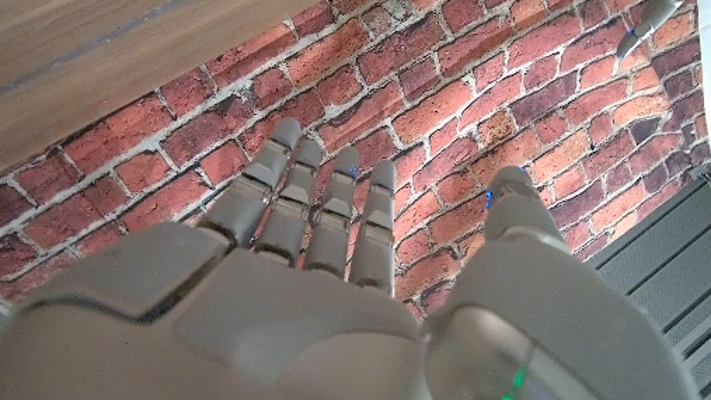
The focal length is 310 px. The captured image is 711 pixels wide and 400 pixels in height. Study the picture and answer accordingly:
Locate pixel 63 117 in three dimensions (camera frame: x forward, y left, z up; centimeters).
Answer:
(43.9, 42.1, 11.0)

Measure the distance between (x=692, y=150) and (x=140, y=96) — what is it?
140.5 centimetres

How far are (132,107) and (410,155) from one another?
540 millimetres

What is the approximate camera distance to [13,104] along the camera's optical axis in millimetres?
335

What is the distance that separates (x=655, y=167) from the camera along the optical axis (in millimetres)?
897

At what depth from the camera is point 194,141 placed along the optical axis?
614 mm

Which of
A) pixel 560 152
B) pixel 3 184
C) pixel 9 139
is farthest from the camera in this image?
pixel 560 152

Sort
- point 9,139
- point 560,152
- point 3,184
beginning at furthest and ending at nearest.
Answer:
1. point 560,152
2. point 3,184
3. point 9,139

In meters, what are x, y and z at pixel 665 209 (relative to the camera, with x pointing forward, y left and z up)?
(1.718, -1.664, -0.050)

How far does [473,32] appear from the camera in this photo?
667 mm

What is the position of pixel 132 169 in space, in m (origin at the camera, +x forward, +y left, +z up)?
(0.581, 0.424, 0.054)

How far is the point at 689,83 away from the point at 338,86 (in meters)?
0.983

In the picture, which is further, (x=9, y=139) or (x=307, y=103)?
(x=307, y=103)

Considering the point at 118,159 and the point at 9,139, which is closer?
the point at 9,139

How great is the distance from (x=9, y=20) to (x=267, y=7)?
0.326 metres

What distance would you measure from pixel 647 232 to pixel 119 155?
231.4 centimetres

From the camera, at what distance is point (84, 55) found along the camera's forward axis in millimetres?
322

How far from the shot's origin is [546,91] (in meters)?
0.772

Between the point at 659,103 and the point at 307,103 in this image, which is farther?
the point at 659,103

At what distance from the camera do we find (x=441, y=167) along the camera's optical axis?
2.459 feet

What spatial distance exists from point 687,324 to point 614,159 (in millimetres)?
1011

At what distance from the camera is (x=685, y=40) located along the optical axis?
84.8 cm

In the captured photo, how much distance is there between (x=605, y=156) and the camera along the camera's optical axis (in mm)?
843
